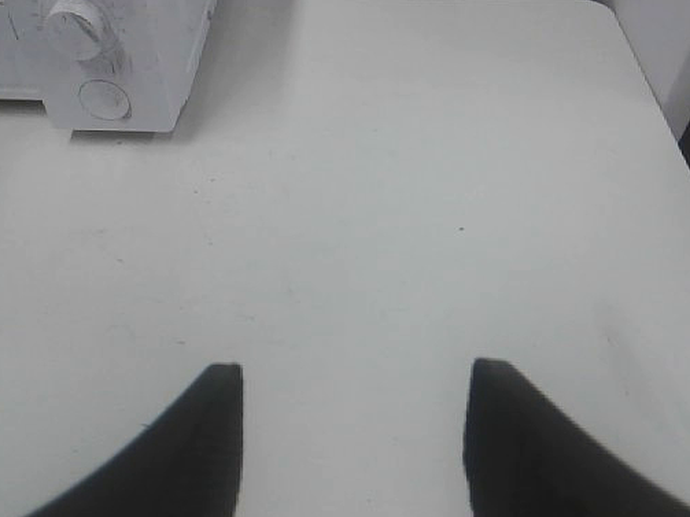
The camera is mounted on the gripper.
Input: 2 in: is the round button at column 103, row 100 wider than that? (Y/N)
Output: N
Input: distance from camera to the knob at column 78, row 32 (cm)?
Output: 44.4
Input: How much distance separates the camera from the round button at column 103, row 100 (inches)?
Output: 19.9
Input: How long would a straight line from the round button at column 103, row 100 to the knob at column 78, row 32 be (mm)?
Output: 70
